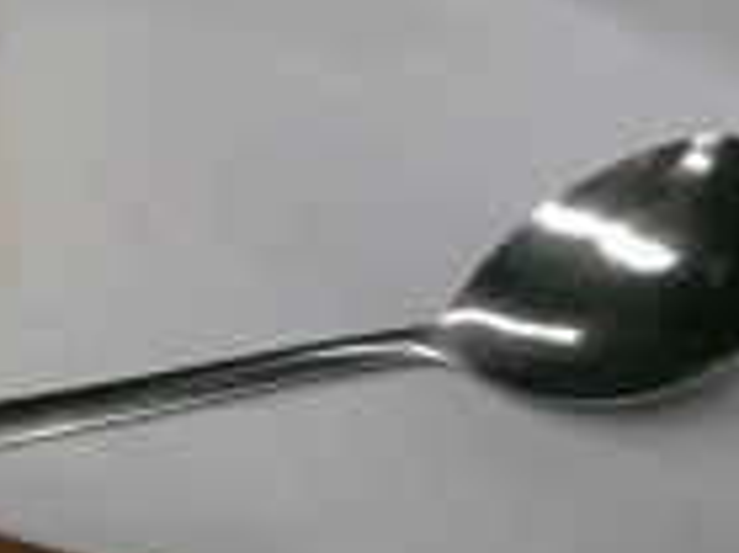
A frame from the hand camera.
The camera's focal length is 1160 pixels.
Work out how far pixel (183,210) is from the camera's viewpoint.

18 centimetres

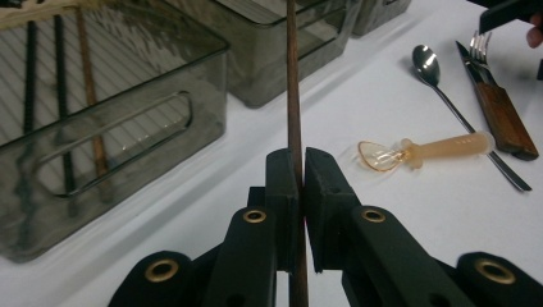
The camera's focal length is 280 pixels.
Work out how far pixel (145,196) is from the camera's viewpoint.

18 centimetres

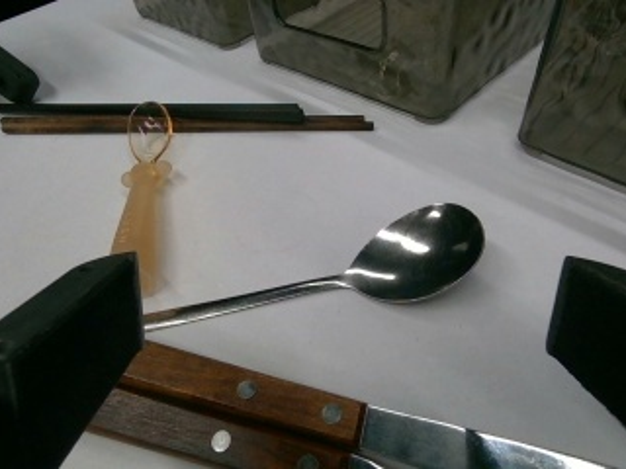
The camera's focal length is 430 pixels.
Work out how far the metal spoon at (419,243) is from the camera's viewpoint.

15 centimetres

